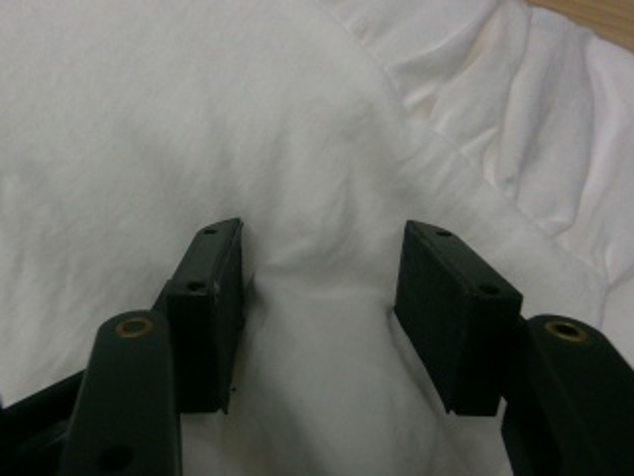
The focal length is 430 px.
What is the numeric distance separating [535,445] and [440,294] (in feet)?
0.09

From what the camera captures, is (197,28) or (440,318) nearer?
(440,318)

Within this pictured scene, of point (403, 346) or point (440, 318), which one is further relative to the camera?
point (403, 346)

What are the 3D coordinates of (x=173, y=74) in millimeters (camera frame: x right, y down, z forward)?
(-54, -62, 158)

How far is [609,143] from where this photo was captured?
16.2cm

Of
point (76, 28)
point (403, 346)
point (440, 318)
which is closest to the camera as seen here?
point (440, 318)

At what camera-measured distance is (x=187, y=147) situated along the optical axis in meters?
0.14

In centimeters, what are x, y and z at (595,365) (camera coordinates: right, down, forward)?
(4.0, 1.8, 6.5)

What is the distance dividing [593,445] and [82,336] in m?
0.11

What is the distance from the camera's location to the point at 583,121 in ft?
0.54

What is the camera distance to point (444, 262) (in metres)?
0.09

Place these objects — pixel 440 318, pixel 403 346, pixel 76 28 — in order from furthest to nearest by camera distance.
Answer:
pixel 76 28 > pixel 403 346 > pixel 440 318

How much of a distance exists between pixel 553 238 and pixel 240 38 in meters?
0.13

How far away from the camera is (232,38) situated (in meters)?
0.17

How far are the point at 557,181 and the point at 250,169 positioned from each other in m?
0.10

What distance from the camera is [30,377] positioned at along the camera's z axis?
0.335 ft

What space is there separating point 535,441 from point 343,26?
15.3 centimetres

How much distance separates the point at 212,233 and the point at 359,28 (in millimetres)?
111

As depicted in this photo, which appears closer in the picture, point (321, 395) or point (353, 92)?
point (321, 395)

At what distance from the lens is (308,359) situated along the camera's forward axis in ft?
0.36

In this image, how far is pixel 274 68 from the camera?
0.529 feet

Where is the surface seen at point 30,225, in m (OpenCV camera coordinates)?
(-0.085, -0.004, 0.120)

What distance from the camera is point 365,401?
0.337 ft
